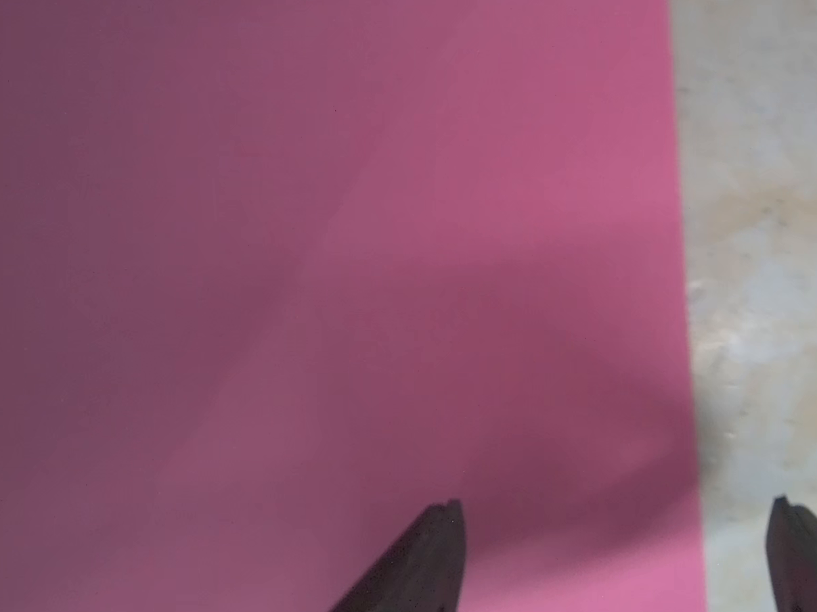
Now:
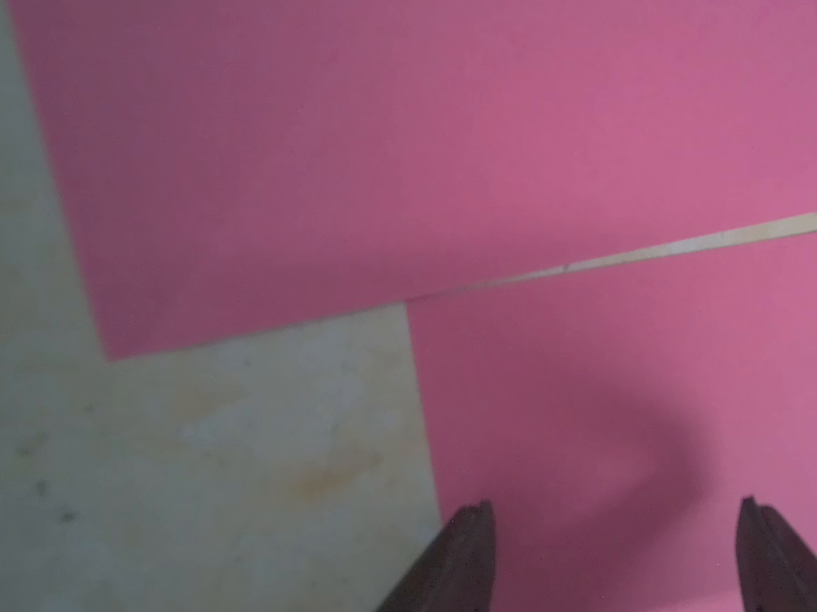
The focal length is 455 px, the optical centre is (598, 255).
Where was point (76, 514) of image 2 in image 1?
out of view
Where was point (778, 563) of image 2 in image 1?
on the gripper
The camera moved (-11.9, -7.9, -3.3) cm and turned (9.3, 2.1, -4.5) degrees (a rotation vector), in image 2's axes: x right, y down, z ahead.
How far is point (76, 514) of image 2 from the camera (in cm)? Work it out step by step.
Same point in image 1: out of view, so can't triangulate
Estimated depth ~ 7.5 cm
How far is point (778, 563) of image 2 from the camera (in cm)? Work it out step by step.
Same point in image 1: it moves with the camera, so can't triangulate
Estimated depth ~ 7.4 cm
